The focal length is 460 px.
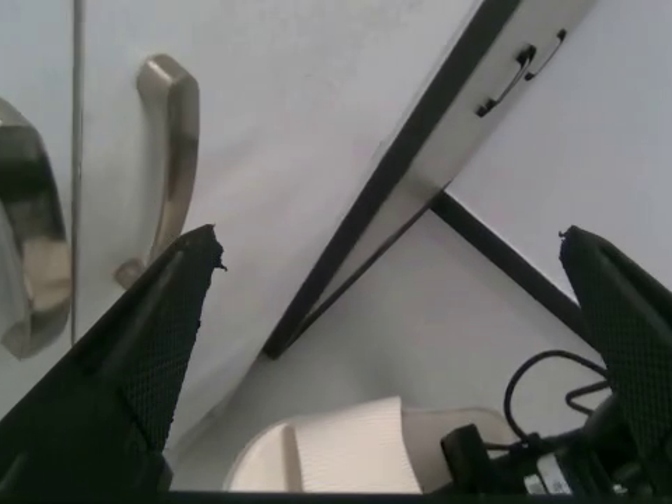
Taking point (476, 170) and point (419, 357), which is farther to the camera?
point (476, 170)

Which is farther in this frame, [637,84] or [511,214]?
[511,214]

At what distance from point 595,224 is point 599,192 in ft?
0.28

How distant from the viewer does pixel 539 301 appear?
4.372 ft

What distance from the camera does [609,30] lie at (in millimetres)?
987

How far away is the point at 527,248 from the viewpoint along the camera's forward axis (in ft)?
4.36

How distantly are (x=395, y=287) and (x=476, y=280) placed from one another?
30.7cm

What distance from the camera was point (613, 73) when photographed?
1.02 m

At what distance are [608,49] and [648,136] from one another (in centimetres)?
22.4

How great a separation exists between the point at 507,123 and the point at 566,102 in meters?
0.15

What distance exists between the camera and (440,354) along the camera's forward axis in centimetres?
107.4

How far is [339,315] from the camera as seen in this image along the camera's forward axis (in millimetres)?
1009

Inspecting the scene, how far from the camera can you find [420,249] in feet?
4.15

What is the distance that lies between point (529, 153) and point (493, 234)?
0.876 ft

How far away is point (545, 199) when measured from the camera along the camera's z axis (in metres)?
1.24

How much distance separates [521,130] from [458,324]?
1.757 ft

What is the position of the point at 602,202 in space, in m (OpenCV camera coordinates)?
(0.696, -0.130, 1.162)

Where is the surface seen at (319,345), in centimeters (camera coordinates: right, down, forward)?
(-3.4, 19.2, 94.1)

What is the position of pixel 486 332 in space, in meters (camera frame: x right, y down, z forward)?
(0.396, 0.213, 1.189)

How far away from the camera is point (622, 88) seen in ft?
3.37
